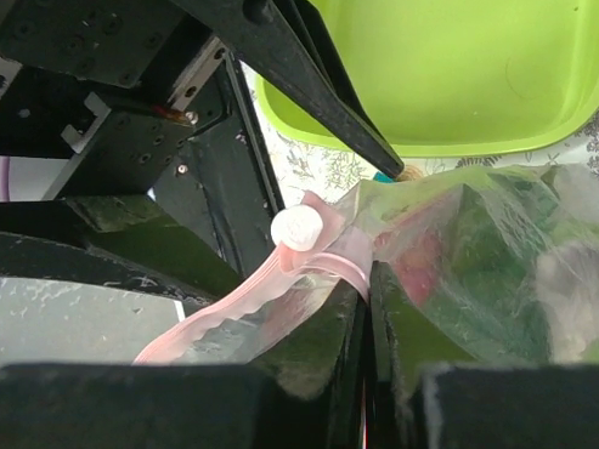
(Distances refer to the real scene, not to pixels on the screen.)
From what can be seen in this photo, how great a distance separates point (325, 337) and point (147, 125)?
14.3cm

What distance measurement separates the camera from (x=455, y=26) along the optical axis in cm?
44.7

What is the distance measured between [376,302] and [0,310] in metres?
0.673

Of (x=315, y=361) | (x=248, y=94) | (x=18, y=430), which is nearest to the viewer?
(x=18, y=430)

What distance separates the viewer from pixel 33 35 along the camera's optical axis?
0.143 m

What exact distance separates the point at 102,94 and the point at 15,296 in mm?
549

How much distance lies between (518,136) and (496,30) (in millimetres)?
98

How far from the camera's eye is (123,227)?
0.686 feet

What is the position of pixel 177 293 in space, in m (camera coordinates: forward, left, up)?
(0.205, 0.044, -0.025)

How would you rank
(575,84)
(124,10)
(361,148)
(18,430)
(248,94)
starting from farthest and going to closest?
(248,94), (575,84), (361,148), (124,10), (18,430)

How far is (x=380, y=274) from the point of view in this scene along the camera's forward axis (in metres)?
0.127

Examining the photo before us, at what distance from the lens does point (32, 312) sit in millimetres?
645

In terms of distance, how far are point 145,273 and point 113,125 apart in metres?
0.053

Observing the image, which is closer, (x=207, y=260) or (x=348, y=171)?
(x=207, y=260)

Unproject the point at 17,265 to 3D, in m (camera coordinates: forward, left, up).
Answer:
(0.179, 0.088, -0.013)

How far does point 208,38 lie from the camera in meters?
0.209

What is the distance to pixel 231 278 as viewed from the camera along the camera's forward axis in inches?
8.96

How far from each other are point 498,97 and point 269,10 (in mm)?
320

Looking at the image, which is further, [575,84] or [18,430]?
[575,84]

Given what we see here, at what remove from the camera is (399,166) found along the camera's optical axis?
0.193m

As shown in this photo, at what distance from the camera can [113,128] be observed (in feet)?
0.640

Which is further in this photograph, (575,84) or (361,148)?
(575,84)

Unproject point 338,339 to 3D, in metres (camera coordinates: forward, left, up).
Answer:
(0.089, -0.007, -0.019)
